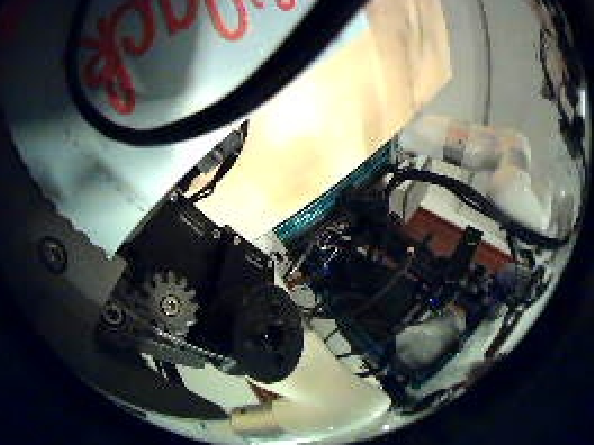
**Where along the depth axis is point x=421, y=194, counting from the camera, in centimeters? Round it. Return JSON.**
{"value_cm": 125}

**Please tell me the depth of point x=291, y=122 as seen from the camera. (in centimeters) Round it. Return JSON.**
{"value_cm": 14}

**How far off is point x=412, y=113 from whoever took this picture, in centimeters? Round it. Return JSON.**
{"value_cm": 26}

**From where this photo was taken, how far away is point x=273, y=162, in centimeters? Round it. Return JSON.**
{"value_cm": 16}

